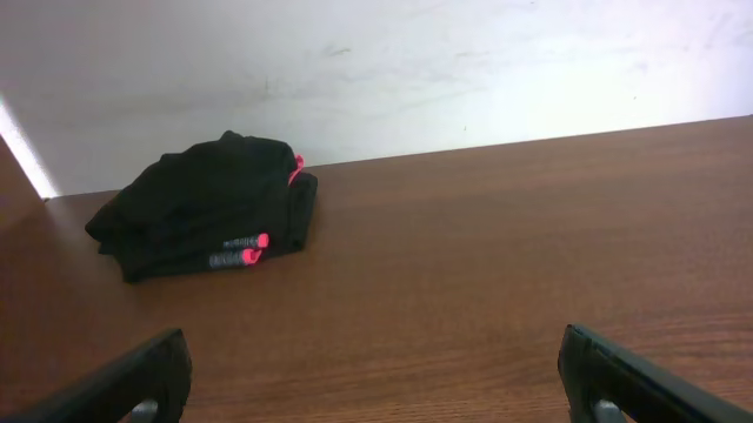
[INFO] jaw tips to the black fabric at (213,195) forward along the tool axis: 309 millimetres
[INFO] required lateral move for the black fabric: Left
